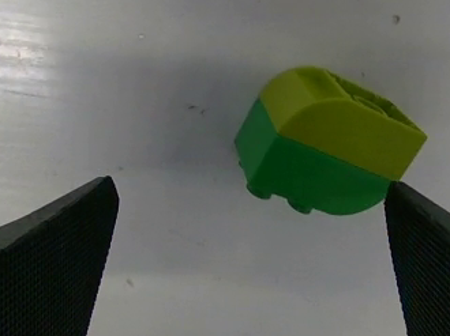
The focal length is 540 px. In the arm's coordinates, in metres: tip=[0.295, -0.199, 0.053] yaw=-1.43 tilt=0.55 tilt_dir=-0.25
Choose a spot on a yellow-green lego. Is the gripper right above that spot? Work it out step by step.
Yellow-green lego: pixel (318, 109)
Where the gripper would land: (225, 129)
Gap right in the image: about 0.025 m
Gap up in the image: about 0.017 m
Image right, in the arm's axes = (cos(yaw), sin(yaw)) = (cos(-1.43), sin(-1.43)) = (0.140, -0.990)
Image up, in the arm's axes = (-sin(yaw), cos(yaw)) = (0.990, 0.140)
Move = gap right * image right + gap up * image up = 0.025 * (0.140, -0.990) + 0.017 * (0.990, 0.140) = (0.020, -0.022) m
Target = tip + move = (0.295, -0.199) + (0.020, -0.022) = (0.315, -0.221) m
Distance to move = sqrt(0.020^2 + (-0.022)^2) = 0.030 m
Lined up (within 0.02 m)? 0.030 >= 0.02, so no
